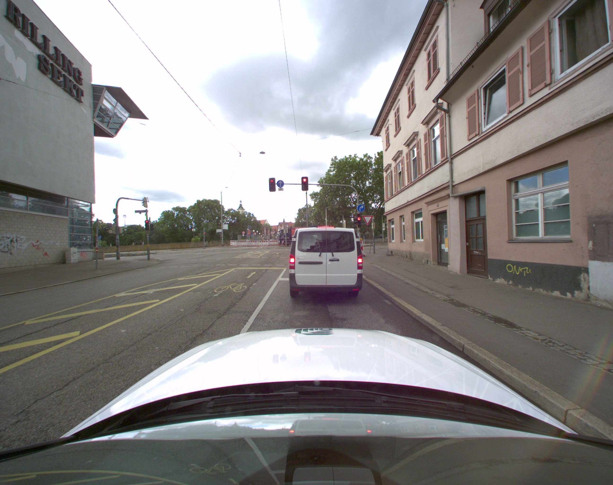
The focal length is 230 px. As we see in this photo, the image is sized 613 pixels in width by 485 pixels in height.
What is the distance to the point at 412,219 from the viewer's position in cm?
1397

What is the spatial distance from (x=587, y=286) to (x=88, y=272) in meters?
19.7

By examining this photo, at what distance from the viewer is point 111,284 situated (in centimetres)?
869

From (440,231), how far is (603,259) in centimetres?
646

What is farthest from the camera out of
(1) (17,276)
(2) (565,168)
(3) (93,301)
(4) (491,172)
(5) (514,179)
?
(1) (17,276)

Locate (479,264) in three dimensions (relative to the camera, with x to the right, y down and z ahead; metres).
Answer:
(6.16, 0.86, 8.40)

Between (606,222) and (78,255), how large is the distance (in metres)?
27.3

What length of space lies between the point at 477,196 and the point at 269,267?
9797 millimetres

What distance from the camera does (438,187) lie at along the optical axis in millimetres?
10259

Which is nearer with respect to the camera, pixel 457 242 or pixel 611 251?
pixel 611 251

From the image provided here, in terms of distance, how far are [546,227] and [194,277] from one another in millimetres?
11499

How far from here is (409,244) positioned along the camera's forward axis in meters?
14.4

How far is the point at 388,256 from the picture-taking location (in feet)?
54.0

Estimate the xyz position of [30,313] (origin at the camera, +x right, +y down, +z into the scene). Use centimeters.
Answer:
(-620, 158, 507)

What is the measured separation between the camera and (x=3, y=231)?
41.2ft

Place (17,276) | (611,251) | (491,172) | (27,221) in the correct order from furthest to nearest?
(27,221), (17,276), (491,172), (611,251)

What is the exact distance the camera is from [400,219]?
1613 cm

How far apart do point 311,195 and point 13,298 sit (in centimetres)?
4133

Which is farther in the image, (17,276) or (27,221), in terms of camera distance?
(27,221)

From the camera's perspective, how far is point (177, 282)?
27.8 ft

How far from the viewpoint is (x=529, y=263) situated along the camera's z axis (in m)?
6.17

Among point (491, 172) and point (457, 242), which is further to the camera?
point (457, 242)

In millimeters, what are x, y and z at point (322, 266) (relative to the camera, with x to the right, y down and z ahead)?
(280, 594, 5547)
